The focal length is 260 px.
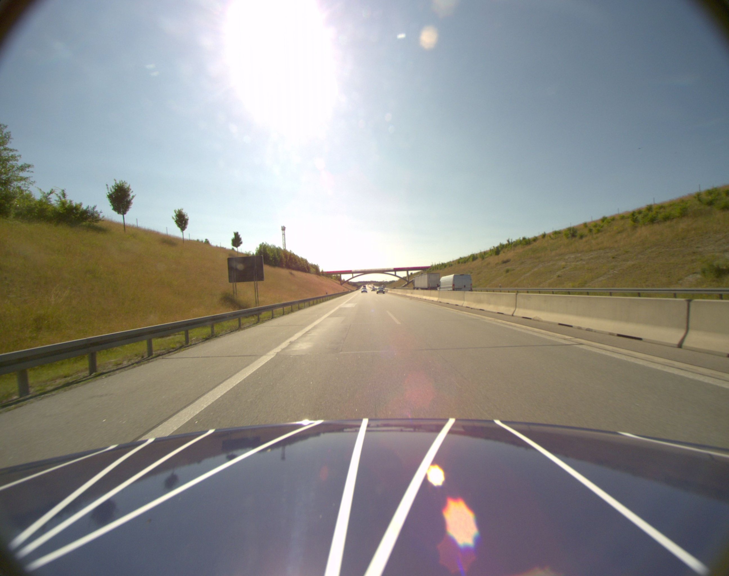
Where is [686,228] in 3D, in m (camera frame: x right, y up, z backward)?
(33.60, 6.52, -26.79)

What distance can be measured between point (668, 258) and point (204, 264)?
47.4 metres

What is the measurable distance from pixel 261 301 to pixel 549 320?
2377cm

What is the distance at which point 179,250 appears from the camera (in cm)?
2934

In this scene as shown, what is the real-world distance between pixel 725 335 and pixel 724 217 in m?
35.4

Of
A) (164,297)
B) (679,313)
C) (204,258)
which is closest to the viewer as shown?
(679,313)

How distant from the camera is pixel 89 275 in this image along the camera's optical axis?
1385 cm

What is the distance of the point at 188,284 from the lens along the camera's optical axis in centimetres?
1992

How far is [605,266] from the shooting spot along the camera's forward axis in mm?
30124

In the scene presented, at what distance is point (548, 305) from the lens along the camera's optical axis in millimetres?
9320

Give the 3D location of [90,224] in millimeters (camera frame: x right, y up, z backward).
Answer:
(-23501, 5686, -21851)

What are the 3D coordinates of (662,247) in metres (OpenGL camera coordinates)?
(31.00, 4.51, -26.73)

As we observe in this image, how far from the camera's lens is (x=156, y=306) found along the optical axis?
14037 mm

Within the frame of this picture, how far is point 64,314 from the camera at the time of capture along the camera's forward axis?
9.93m

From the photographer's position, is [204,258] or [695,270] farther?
[204,258]

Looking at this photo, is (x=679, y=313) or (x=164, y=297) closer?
(x=679, y=313)

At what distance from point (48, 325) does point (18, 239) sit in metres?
10.1

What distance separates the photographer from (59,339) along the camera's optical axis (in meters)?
7.86

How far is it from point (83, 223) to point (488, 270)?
68654 millimetres

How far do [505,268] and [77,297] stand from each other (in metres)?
62.7

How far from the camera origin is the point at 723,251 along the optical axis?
2079 cm

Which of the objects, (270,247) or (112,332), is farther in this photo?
(270,247)

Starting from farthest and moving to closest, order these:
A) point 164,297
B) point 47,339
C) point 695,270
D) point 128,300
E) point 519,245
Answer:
point 519,245, point 695,270, point 164,297, point 128,300, point 47,339
